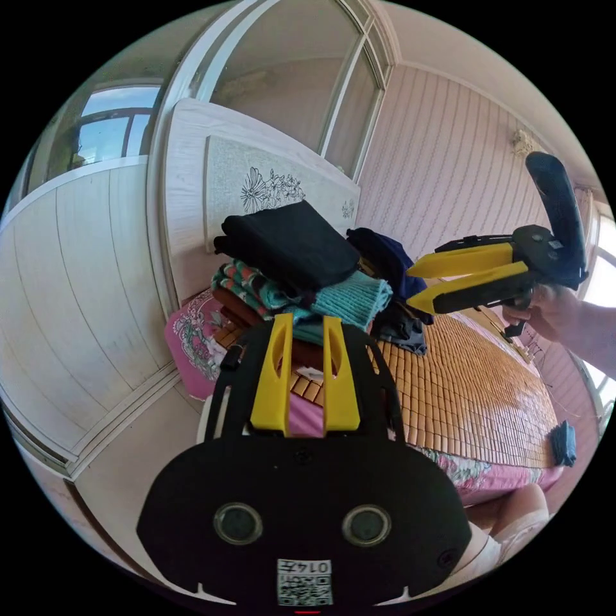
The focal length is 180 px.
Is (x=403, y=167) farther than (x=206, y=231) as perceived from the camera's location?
Yes

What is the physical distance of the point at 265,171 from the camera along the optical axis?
21.34 inches

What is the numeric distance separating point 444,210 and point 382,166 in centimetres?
86.0

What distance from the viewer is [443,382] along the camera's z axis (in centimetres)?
46.2

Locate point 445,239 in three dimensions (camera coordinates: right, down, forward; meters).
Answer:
(1.563, -0.865, 1.626)

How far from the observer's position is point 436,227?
1.624 m

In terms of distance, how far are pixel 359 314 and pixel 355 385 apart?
232 mm

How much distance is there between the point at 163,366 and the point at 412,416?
1.073m

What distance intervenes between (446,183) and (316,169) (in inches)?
64.95

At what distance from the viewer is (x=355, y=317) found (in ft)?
0.947

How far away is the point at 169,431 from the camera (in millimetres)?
569

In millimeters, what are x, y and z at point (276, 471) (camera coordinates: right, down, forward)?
(-10, 47, 41)

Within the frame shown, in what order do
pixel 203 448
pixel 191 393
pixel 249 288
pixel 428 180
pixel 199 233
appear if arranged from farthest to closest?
1. pixel 428 180
2. pixel 191 393
3. pixel 199 233
4. pixel 249 288
5. pixel 203 448

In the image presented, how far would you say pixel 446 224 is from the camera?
154.1 cm

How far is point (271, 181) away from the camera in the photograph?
58.8cm

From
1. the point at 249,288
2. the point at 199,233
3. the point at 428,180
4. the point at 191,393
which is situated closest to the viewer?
the point at 249,288

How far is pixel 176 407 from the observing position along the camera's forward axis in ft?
2.216

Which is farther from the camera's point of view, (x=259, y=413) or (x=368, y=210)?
(x=368, y=210)

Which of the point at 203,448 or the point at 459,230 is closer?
the point at 203,448

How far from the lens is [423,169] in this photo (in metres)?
1.352

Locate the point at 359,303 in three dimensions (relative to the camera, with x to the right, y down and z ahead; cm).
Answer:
(8.6, -1.9, 30.5)

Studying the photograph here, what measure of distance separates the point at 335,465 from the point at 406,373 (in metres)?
0.512

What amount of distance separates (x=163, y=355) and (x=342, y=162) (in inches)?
85.28
